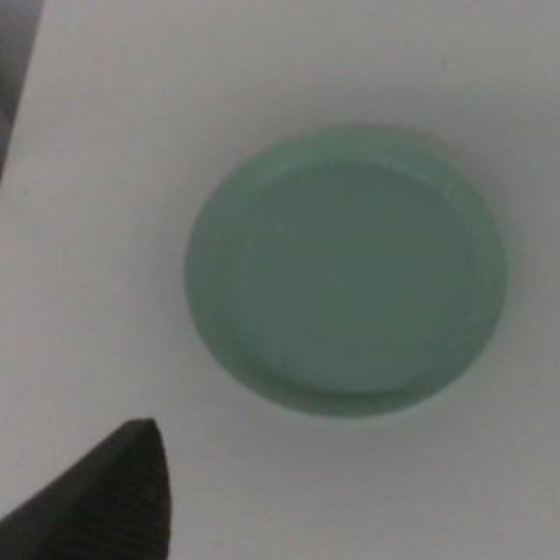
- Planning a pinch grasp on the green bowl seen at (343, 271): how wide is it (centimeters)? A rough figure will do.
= 19
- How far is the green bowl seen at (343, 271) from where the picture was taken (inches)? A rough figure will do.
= 16
